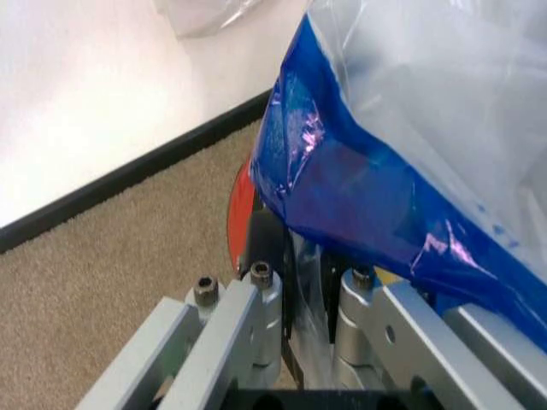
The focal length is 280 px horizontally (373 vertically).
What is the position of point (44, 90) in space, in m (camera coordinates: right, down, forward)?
(-0.282, -0.109, 0.341)

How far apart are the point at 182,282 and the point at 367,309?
0.452m

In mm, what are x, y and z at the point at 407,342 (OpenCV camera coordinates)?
(34, 26, 70)

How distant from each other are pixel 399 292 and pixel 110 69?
0.405 m

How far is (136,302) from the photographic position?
481mm

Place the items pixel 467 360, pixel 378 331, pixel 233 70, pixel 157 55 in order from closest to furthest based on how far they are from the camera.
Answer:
pixel 467 360, pixel 378 331, pixel 157 55, pixel 233 70

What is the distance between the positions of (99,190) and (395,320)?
560mm

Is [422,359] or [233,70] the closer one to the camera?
[422,359]

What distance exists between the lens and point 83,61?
0.337 metres

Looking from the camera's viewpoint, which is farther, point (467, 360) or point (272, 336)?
point (272, 336)

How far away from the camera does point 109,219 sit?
52.0 centimetres

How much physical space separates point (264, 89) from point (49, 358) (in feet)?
1.657

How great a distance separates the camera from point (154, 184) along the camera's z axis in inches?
21.17

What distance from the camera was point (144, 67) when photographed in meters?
0.379

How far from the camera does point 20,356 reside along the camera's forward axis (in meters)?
0.457

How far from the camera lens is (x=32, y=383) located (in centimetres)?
44.4

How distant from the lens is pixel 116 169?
499 millimetres

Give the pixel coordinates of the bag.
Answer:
[376, 171]
